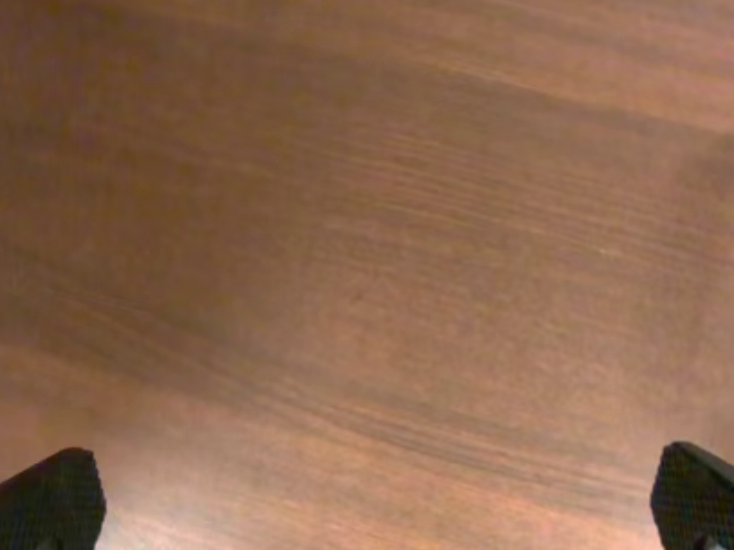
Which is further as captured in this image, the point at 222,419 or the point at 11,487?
the point at 222,419

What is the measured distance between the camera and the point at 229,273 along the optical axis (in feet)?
1.437

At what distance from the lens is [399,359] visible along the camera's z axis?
1.364 ft

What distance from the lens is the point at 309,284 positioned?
1.406 feet

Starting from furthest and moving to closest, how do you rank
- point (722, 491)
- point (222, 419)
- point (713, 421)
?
point (222, 419), point (713, 421), point (722, 491)

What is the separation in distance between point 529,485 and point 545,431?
0.039 m

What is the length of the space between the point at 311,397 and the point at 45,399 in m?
0.208

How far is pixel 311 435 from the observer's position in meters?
0.422

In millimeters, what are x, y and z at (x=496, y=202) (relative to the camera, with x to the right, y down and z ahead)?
(92, -51, 411)

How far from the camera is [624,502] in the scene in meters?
0.388

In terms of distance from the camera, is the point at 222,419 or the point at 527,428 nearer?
the point at 527,428

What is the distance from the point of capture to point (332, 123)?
43.2 cm

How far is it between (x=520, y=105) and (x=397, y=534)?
0.315 meters

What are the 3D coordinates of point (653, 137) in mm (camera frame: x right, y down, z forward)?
(199, -95, 397)

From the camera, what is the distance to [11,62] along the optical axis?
1.560 ft

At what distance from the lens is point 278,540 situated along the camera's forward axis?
0.422 m

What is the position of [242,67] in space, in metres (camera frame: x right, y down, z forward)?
(-0.094, -0.158, 0.445)

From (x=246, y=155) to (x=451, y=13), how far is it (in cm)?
18.4

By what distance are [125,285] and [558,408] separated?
329 mm

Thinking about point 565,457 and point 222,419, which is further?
point 222,419

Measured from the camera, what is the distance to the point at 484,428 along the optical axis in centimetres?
40.4

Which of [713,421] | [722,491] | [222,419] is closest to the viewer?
[722,491]

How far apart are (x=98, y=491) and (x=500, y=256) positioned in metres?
0.345
